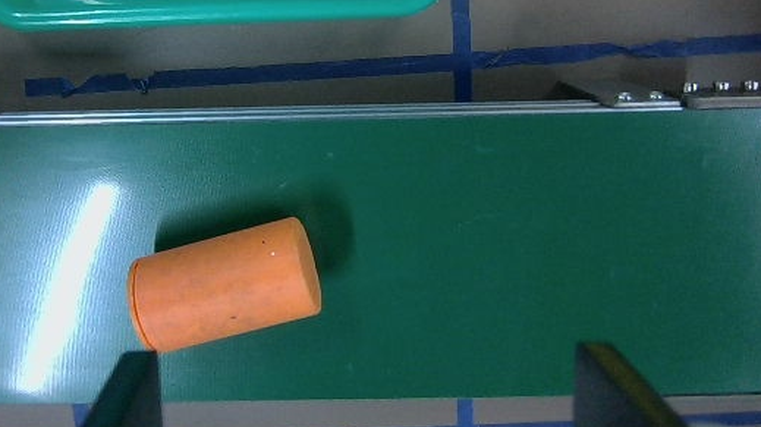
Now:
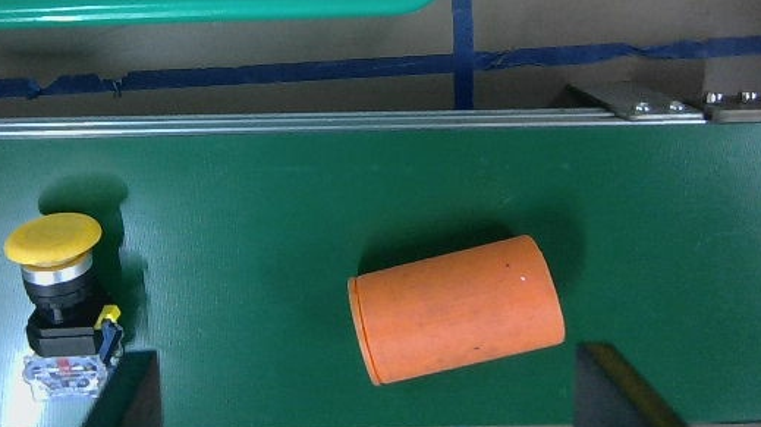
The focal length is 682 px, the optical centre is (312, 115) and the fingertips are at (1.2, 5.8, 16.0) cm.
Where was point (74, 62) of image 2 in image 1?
[105, 63]
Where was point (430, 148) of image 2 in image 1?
[426, 135]
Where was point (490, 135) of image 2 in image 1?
[480, 122]
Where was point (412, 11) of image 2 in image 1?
[414, 13]
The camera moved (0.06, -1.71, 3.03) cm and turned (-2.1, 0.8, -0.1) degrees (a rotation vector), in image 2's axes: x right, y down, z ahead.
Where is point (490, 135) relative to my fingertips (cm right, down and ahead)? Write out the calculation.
Same point in image 1: (480, 122)
Lens distortion: small
With the camera's turn undone = (480, 122) rotated by (2.1, -0.8, 0.1) degrees = (470, 97)
Shift in y = 97 - 135 = -38 px
Pixels from centre = 97 - 115 = -18 px
Depth = (focal length * move down - pixels from centre * move ahead) / shift = (682 * (-1.71) - (-18) * 3.03) / (-38) = (-1166.22 - (-54.54)) / (-38) = -1111.68 / (-38) = 29.3 cm
Right of the camera = (x - centre x) * depth / focal length = (490 - 312) * 29.3 / 682 = 7.6 cm
Down from the camera = (y - centre y) * depth / focal length = (135 - 115) * 29.3 / 682 = 0.9 cm
Offset = (right, down, depth) - fingertips = (7.6, 0.9, 29.3) - (1.2, 5.8, 16.0) = (6.4, -4.9, 13.3) cm
Would the fingertips close on that exact spot? no
